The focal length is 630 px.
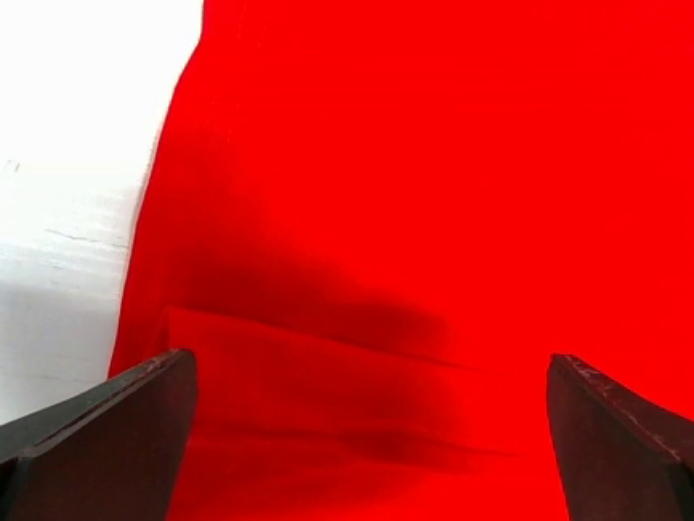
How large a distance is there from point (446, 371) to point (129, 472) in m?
0.122

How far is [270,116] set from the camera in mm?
179

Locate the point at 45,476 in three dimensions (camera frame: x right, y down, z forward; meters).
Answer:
(-0.042, 0.030, 0.089)

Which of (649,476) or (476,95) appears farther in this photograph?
(476,95)

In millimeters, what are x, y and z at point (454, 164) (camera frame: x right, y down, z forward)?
(33, -29, 194)

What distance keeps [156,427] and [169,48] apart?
0.098 m

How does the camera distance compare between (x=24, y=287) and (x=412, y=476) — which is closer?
(x=24, y=287)

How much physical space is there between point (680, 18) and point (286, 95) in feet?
0.416

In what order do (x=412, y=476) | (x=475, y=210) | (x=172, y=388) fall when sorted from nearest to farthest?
(x=172, y=388), (x=475, y=210), (x=412, y=476)

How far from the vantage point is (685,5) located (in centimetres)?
19.4

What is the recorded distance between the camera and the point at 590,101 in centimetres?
19.7

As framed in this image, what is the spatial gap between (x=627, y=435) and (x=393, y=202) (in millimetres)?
113

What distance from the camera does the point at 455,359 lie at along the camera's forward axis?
0.213 metres

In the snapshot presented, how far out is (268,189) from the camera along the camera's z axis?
0.605 feet

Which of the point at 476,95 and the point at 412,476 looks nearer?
the point at 476,95

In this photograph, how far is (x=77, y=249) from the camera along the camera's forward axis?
0.588 feet

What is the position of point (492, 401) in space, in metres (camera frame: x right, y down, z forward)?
(0.052, 0.051, 0.220)

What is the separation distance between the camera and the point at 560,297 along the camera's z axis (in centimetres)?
21.5

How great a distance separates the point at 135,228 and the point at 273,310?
4.6 centimetres

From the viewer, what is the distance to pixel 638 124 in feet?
0.664

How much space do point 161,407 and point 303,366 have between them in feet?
0.243

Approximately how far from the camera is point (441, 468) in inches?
8.78

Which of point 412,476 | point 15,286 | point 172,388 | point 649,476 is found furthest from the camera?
point 412,476
